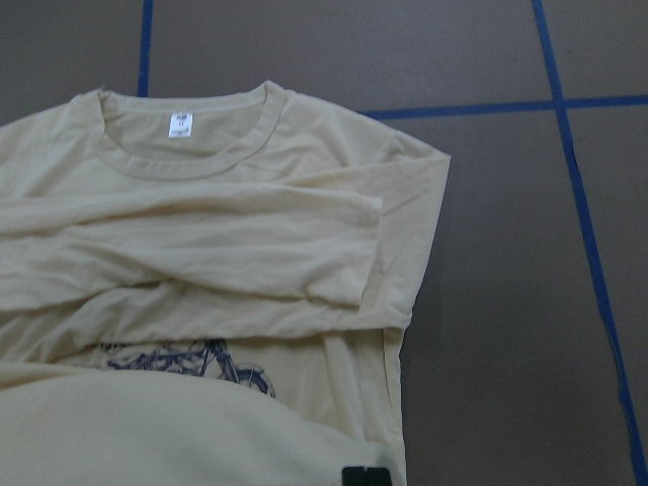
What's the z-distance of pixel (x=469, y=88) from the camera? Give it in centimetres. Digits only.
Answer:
44
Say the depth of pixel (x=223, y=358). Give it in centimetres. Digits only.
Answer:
37
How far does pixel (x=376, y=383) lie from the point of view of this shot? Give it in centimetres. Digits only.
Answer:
37
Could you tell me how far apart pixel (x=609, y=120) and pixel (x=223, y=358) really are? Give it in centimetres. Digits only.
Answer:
40
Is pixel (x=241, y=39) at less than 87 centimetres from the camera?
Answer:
yes
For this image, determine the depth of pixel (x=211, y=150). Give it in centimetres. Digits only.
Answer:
43
